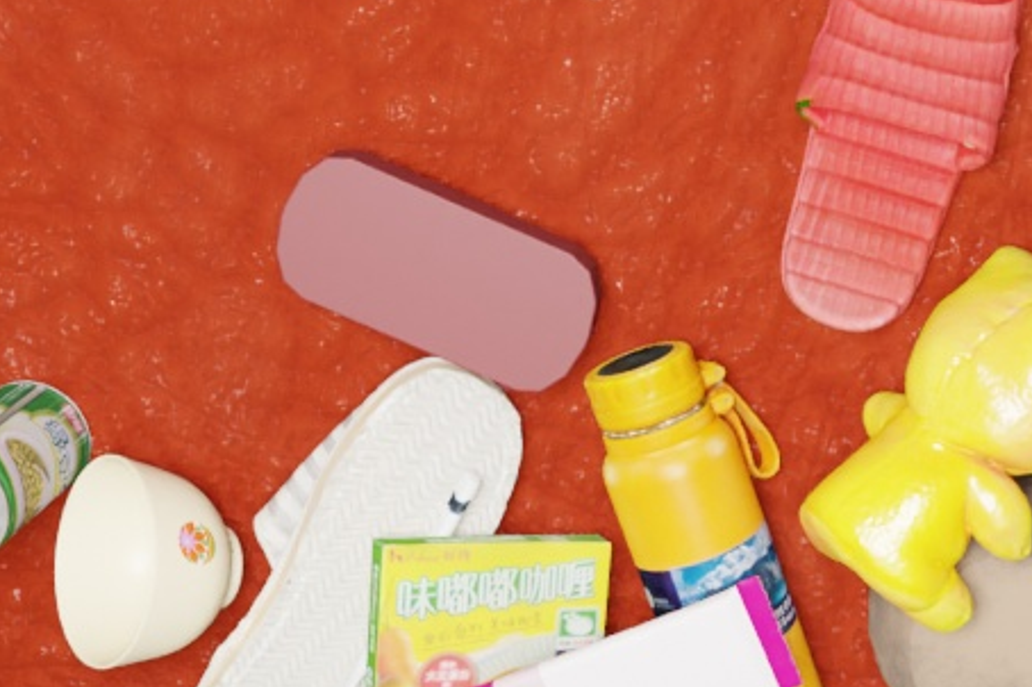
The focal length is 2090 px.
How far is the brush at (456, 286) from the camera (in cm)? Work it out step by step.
Opposite edges: (284, 204), (589, 338)
Real size across the view ≈ 17.8 cm
Apparent size = √((589 − 284)² + (338 − 204)²) = 333 px
Distance from the camera = focal length × real size / apparent size = 2090 × 17.8 / 333 = 111.7 cm
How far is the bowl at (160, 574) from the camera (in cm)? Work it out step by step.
Opposite edges: (113, 453), (113, 669)
Real size across the view ≈ 12.1 cm
Apparent size = 669 − 453 = 216 px
Distance from the camera = focal length × real size / apparent size = 2090 × 12.1 / 216 = 117.1 cm
